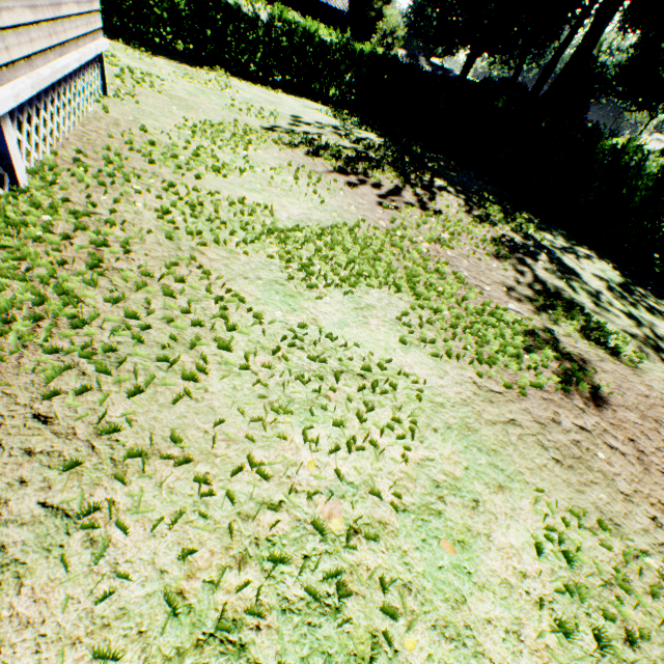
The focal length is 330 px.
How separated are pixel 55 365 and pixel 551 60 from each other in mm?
35306

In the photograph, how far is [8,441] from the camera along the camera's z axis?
1.79 metres

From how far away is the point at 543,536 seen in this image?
229 centimetres

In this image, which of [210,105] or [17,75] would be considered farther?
[210,105]

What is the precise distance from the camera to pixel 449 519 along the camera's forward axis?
2188mm

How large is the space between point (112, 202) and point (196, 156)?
2.39m

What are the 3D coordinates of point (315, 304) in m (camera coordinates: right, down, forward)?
(-0.17, -0.29, 3.56)

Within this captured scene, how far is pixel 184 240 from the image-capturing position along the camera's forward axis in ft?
12.0

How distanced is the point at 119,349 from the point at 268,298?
1.40 meters

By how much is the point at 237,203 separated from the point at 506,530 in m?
4.65

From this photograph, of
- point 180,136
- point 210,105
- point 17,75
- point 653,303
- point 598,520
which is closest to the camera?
point 598,520

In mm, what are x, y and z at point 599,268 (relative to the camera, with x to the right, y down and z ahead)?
(5859, -1399, 7281)

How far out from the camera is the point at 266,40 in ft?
45.4

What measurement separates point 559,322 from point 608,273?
3731mm

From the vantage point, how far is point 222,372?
2523mm

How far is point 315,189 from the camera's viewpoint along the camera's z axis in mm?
5785

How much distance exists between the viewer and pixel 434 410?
9.43 ft

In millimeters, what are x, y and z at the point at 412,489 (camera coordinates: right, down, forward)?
(551, 1076, 2273)

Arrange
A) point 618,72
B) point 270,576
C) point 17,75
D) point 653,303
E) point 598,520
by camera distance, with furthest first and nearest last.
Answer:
1. point 618,72
2. point 653,303
3. point 17,75
4. point 598,520
5. point 270,576

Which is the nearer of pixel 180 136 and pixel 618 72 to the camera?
pixel 180 136

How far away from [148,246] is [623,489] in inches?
192

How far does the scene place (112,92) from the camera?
7.18 meters

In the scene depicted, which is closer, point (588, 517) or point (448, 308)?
point (588, 517)
